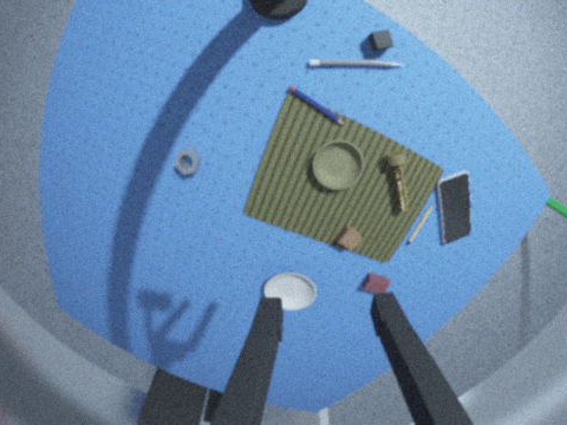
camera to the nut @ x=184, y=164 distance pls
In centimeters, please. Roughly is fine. Looks like 40 cm.
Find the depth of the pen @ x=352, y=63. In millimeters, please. 311 mm.
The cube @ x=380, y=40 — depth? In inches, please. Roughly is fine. Its depth is about 11 in.
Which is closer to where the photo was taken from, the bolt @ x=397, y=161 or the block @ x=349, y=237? The nearer one is the bolt.
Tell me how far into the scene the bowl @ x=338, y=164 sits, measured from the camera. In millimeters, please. About 385 mm.
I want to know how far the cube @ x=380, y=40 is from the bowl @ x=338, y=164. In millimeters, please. About 206 mm, straight-line.
